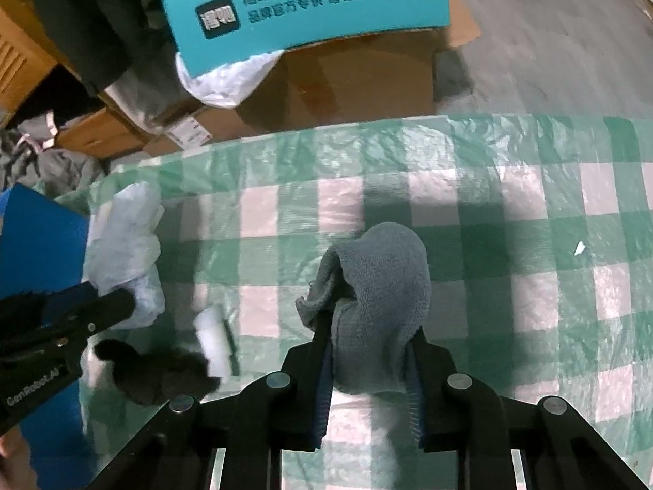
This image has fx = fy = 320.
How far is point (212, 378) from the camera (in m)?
0.185
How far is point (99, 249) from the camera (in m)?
0.147
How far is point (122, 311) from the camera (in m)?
0.144
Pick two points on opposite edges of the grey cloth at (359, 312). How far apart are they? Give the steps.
Physical size ≈ 6.2 cm
Opposite edges: (336, 387), (389, 222)
Apparent size = √((389 − 336)² + (387 − 222)²) = 173 px
